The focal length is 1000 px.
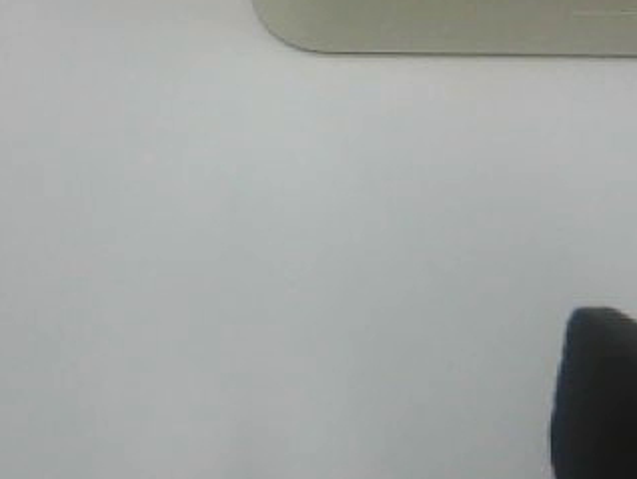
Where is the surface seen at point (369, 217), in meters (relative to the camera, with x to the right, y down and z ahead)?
(0.019, -0.009, 0.389)

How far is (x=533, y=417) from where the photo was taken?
36.2 cm

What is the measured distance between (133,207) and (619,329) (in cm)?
28.0

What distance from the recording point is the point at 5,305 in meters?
0.349

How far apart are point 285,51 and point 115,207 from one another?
104mm

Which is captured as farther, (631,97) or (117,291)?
(631,97)

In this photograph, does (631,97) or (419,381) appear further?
(631,97)

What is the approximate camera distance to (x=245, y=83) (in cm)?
40.9

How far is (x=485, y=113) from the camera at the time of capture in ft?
1.381

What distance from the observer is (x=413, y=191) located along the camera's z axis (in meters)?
0.397

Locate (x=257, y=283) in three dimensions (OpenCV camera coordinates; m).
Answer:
(-0.022, 0.016, 0.369)

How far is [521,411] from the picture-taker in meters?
0.363

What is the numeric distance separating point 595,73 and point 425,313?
0.468 ft

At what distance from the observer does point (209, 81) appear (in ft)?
1.336

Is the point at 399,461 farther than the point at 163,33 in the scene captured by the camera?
No

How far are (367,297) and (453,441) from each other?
5.7 cm

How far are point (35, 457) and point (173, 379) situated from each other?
2.03 inches

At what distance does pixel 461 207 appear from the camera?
39.7 centimetres

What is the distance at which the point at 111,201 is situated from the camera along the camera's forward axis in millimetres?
375

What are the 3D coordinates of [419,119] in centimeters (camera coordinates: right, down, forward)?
(4.1, -4.9, 41.4)

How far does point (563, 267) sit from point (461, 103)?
7.9 centimetres
